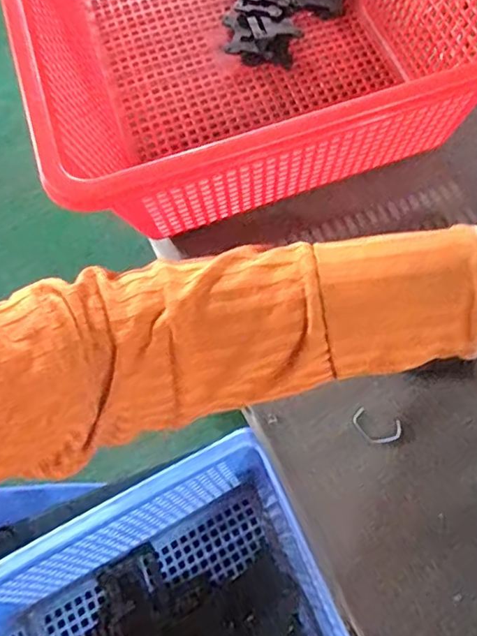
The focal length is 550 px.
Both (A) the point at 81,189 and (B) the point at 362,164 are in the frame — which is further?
(B) the point at 362,164

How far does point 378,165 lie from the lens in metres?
0.406

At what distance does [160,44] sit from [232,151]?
26.3 centimetres

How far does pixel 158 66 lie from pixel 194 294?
0.302m

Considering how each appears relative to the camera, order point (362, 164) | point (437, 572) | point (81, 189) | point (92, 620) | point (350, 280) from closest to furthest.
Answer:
point (350, 280) → point (81, 189) → point (437, 572) → point (362, 164) → point (92, 620)

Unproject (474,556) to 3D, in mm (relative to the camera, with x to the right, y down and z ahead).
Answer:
(139, 137, 336)

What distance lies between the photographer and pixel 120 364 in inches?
10.27

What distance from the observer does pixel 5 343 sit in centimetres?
23.7

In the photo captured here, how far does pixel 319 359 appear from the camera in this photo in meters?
0.271

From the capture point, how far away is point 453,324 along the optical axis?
0.256 m

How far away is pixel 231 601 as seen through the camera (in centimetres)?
45.8

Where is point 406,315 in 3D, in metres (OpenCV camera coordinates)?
(0.079, -0.002, 0.255)

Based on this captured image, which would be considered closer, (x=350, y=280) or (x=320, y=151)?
(x=350, y=280)

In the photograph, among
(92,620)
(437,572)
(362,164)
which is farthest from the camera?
(92,620)

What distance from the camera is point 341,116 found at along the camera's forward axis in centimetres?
28.7

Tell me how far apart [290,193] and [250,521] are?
262 mm

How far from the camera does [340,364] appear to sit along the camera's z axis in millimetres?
273

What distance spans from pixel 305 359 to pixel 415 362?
0.055 metres

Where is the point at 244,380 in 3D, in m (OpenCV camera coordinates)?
(0.004, 0.029, 0.280)

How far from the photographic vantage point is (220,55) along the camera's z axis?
18.14 inches

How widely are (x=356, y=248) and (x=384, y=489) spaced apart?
0.167 meters

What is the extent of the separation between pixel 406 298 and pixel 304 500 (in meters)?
0.166

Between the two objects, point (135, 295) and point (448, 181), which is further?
point (448, 181)
